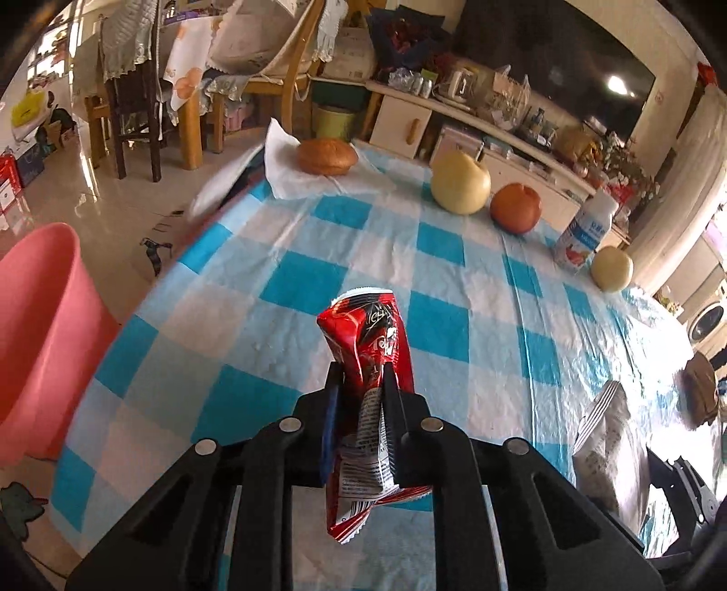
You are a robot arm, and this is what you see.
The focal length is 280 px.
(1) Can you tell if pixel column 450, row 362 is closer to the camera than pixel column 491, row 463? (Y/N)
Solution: N.
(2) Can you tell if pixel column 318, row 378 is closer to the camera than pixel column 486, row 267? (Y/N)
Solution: Y.
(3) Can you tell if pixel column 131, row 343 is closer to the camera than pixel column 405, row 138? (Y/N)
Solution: Y.
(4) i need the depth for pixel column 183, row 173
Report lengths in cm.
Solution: About 102.0 cm.
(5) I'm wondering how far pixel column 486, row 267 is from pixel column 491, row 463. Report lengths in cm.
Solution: About 25.4 cm.
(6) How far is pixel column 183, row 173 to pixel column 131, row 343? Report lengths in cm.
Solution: About 129.1 cm.
